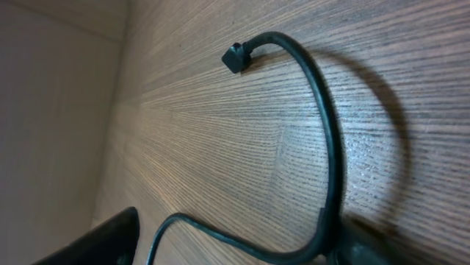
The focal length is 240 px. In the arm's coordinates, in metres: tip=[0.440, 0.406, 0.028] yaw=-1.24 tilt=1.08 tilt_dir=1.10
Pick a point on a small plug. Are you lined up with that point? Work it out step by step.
Small plug: at (236, 58)
Where the gripper would land, going straight down: (293, 215)
Offset right in the picture ≈ -0.031 m
Offset up in the picture ≈ 0.097 m
Picture right, in the arm's axes = (cos(yaw), sin(yaw)) = (cos(-1.24), sin(-1.24)) = (0.325, -0.946)
Picture up, in the arm's axes = (-sin(yaw), cos(yaw)) = (0.946, 0.325)
Move = offset right × picture right + offset up × picture up = -0.031 × (0.325, -0.946) + 0.097 × (0.946, 0.325) = (0.082, 0.061) m
Target = tip + move = (0.440, 0.406) + (0.082, 0.061) = (0.522, 0.467) m
Distance to move = √(0.082² + 0.061²) = 0.102 m
Lined up (within 0.02 m)? 0.102 ≥ 0.02, so no
